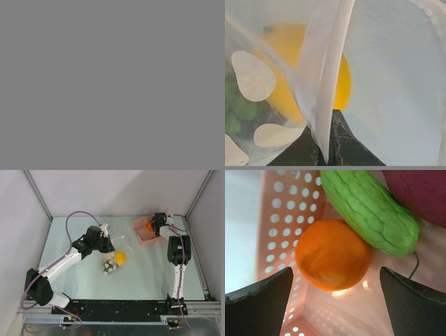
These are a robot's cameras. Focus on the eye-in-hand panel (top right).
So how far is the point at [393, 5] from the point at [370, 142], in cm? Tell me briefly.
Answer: Taking depth into account, the point at [393, 5] and the point at [370, 142] are 17.0 centimetres apart.
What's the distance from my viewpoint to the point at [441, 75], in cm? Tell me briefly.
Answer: The estimated depth of the point at [441, 75] from the camera is 45.3 centimetres.
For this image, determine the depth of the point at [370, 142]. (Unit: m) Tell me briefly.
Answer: The estimated depth of the point at [370, 142] from the camera is 0.399 metres.
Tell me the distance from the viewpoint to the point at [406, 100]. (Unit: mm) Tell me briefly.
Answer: The point at [406, 100] sits 425 millimetres from the camera.
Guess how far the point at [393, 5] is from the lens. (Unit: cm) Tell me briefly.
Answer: Seen from the camera, the point at [393, 5] lies at a depth of 40.8 centimetres.
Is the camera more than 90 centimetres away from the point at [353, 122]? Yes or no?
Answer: No
